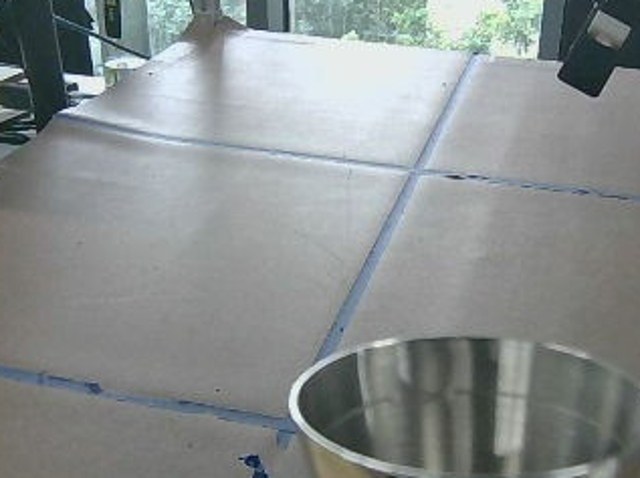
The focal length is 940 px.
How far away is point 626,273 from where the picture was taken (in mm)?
759

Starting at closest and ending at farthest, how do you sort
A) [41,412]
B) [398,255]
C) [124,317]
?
[41,412] < [124,317] < [398,255]

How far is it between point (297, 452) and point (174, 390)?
104 mm

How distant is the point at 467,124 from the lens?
3.439 feet

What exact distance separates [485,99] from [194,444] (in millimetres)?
663

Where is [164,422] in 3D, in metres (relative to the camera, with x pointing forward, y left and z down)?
(0.605, 0.098, 0.116)

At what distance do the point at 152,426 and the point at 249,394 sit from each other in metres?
0.066

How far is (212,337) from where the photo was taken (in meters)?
0.685

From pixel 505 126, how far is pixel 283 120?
0.817 ft

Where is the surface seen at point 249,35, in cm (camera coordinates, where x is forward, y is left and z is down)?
(133.5, 9.9, -28.8)

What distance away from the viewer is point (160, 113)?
106.7cm

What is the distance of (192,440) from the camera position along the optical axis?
1.932 ft

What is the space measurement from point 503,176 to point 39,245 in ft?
1.438

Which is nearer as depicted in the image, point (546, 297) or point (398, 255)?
point (546, 297)

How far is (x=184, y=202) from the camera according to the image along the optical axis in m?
0.876

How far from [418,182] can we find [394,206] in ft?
0.187

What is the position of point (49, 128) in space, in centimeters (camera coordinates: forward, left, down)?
(102.5, 28.7, -11.8)

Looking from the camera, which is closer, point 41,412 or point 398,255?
point 41,412

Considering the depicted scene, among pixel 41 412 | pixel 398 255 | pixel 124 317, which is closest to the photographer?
pixel 41 412

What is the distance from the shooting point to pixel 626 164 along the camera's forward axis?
0.949 meters

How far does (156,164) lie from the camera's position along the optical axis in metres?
0.947

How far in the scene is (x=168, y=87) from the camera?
1141mm
